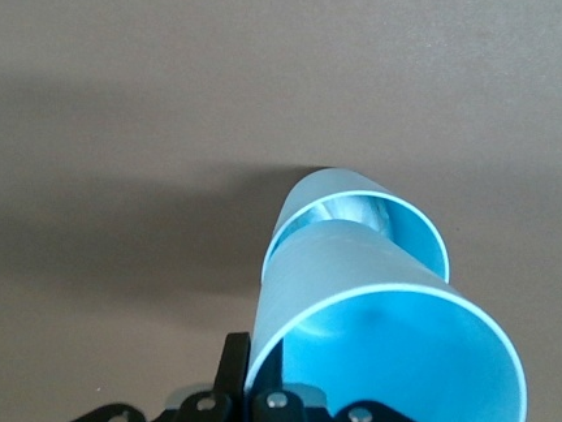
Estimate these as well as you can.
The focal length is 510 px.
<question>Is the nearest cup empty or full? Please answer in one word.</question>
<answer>Empty</answer>
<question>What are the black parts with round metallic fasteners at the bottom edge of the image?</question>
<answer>They appear to be parts of the gripper.</answer>
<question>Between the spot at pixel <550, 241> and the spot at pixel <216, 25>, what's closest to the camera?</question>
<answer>The spot at pixel <216, 25></answer>
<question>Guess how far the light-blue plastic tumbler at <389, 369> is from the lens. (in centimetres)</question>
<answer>Approximately 19.3 centimeters</answer>
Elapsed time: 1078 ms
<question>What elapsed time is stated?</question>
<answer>The stated elapsed time is 1078 ms.</answer>
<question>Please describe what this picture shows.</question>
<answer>Two light blue cups are seen close up against a plain greyish-brown surface, with black gripper parts visible at the bottom edge.</answer>
